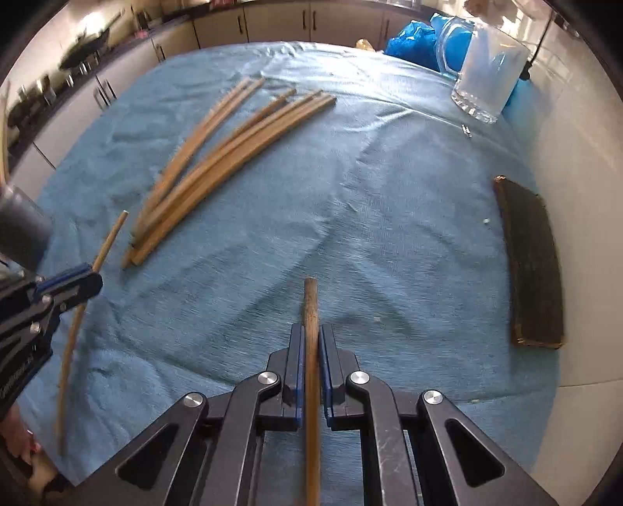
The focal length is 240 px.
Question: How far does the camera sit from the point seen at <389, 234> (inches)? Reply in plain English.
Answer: Estimated at 6.0 in.

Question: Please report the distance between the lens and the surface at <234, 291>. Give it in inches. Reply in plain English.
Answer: About 5.4 in.

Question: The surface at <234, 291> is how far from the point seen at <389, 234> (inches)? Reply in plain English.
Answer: Around 4.2 in.

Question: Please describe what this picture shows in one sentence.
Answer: A black gripper holds a thin wooden stick above a table covered in blue material, on which further wooden sticks, a dark rectangular object and a clear mug are placed, with kitchen cabinets in the background.

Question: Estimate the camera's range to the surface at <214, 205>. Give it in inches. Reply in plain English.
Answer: Its depth is about 6.3 in.

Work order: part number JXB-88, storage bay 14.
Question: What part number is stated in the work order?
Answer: The part number stated in the work order is JXB-88.

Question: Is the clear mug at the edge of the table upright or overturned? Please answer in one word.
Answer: Upright

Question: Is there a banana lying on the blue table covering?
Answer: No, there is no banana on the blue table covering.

